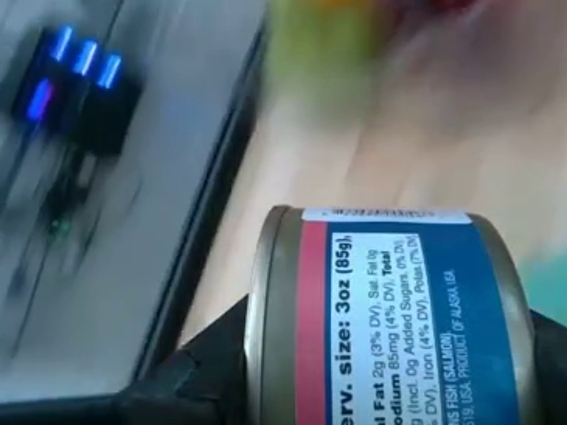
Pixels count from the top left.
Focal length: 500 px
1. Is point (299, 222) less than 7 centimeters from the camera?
no
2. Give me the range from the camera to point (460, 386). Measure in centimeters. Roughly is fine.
around 7 centimeters
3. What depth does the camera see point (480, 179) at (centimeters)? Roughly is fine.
around 28 centimeters
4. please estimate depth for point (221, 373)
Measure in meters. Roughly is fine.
around 0.07 meters
